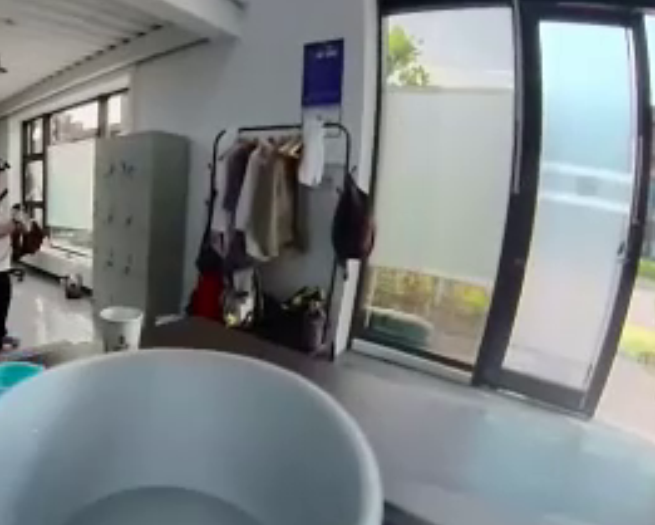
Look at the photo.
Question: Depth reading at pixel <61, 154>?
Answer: 14.3 feet

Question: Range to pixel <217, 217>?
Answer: 8.2 feet

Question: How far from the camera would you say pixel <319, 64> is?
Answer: 8.2 feet

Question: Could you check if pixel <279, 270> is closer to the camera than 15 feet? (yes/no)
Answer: Yes

